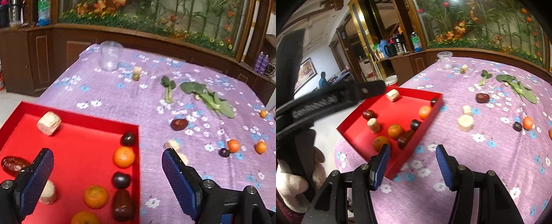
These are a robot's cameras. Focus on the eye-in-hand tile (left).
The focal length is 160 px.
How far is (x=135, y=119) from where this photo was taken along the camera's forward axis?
0.36 meters

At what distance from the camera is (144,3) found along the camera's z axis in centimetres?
115.9

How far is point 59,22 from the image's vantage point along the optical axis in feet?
3.89

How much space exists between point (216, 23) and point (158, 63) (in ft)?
3.60

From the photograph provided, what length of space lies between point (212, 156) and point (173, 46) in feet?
3.91

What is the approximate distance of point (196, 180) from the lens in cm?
8.1

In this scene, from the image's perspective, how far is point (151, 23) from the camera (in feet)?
4.18

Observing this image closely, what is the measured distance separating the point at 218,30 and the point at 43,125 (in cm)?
163.7

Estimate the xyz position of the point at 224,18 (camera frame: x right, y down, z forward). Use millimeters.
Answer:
(876, -863, 1226)

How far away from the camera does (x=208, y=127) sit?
15.92 inches

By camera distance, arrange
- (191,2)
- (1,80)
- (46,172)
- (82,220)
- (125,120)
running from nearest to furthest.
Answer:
1. (46,172)
2. (82,220)
3. (125,120)
4. (191,2)
5. (1,80)

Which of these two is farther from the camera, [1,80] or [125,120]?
[1,80]

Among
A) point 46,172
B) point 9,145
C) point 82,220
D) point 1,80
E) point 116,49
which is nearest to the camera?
point 46,172

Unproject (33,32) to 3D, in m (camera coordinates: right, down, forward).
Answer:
(-0.866, -0.687, 1.065)

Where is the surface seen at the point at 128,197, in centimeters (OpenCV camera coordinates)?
(-0.8, 11.4, 19.8)

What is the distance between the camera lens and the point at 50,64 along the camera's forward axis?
1.37 metres

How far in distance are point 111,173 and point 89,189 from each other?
57 mm

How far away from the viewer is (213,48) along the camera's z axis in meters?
1.36

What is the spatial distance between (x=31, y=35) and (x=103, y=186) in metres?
1.42

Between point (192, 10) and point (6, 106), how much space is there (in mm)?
1995

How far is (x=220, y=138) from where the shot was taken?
14.92 inches

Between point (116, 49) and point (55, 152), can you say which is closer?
point (55, 152)

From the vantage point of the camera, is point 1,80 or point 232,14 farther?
point 1,80
